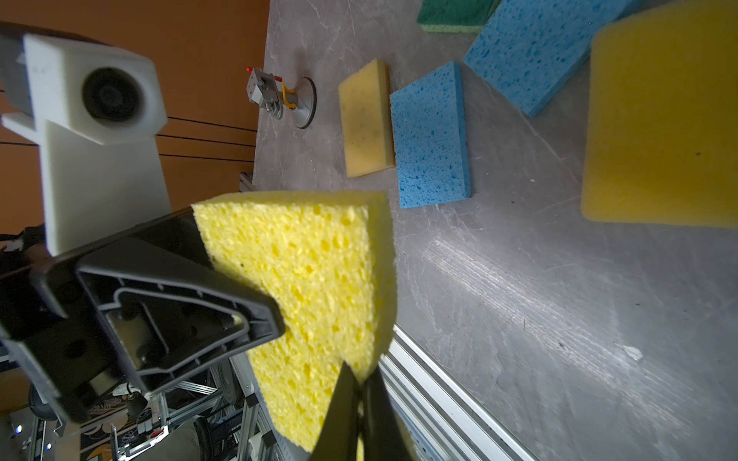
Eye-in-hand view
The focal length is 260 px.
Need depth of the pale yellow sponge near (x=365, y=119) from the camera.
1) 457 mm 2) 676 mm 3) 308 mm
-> 3)
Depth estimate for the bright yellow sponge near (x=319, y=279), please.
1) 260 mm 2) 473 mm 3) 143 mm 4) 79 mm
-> 4)
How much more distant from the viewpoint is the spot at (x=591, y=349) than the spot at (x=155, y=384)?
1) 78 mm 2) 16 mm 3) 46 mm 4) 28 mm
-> 1)
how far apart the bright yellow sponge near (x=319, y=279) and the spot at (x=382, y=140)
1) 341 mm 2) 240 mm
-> 2)
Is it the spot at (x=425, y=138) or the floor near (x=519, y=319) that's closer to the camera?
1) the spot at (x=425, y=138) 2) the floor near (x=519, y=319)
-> 2)
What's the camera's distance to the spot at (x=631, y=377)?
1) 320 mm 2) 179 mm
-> 2)
